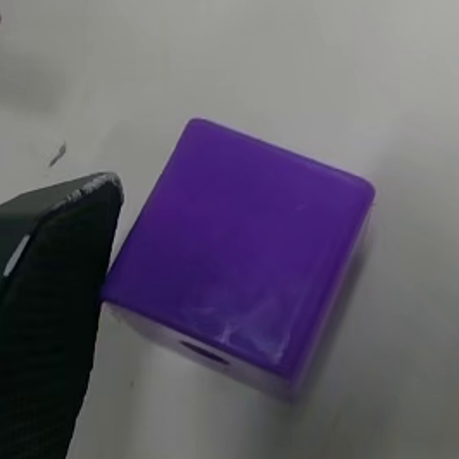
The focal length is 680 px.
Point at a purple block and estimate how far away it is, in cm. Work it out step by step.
Pixel: (240, 256)
Opposite edges: (144, 209), (342, 298)
Span in the image = √((342 - 144)² + (298 - 209)²) = 217 px
Actual span ≈ 2.9 cm
Distance from the camera = focal length · actual span / span in the image = 680 · 2.9 / 217 = 9.1 cm
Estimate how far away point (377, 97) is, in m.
0.126
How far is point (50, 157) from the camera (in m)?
0.121
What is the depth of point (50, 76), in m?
0.128
